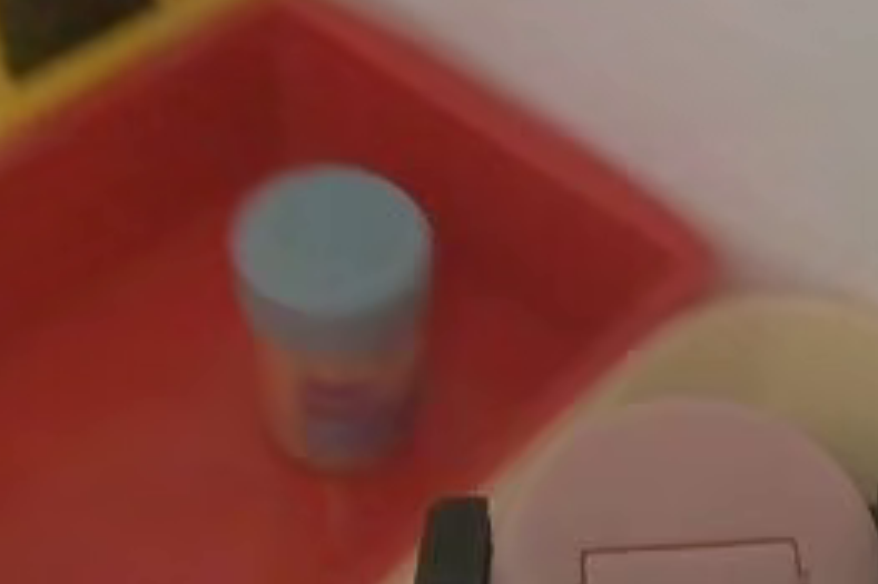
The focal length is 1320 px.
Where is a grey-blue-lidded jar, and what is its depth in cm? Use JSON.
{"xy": [335, 248], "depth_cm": 33.2}
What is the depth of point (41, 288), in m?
0.39
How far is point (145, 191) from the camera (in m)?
0.41
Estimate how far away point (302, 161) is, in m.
0.45
